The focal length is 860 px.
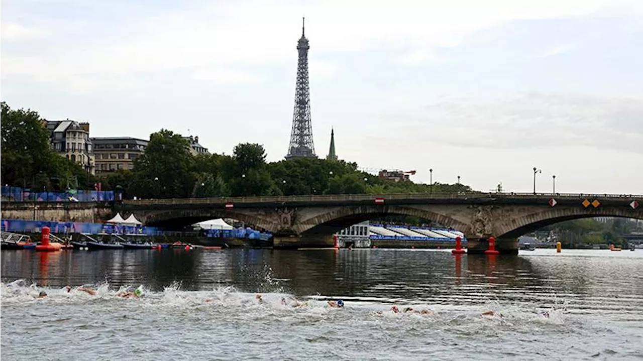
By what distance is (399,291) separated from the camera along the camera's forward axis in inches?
1868

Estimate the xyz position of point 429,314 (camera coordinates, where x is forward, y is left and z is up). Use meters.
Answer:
(34.47, -4.33, -5.36)

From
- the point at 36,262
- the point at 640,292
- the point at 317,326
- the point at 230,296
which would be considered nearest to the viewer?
the point at 317,326

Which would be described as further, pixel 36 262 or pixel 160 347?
pixel 36 262

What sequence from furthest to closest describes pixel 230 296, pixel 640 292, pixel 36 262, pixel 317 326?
pixel 36 262
pixel 640 292
pixel 230 296
pixel 317 326

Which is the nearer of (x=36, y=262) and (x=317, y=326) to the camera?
(x=317, y=326)

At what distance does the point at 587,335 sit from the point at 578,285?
85.2 feet

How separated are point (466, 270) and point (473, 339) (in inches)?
1632

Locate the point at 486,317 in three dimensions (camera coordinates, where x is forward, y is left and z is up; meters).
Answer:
(33.66, -6.44, -5.35)

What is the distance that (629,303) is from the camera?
42.8 metres

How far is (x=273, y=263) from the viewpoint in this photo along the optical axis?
77875mm

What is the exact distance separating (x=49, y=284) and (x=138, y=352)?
2196 cm

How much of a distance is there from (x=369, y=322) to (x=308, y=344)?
5.37 metres

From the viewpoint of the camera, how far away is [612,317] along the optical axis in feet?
118

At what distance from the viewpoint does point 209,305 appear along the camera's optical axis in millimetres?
36656

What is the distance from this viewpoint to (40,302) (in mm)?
37094

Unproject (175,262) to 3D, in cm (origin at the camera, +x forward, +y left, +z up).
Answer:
(7462, 1263, -713)

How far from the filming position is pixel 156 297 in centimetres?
3981

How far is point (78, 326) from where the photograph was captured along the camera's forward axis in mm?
30547

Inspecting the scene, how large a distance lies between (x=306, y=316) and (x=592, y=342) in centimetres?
1073

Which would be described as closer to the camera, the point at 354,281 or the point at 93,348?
the point at 93,348

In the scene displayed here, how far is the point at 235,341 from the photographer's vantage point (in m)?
28.1

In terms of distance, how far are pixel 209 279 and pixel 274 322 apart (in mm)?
22605
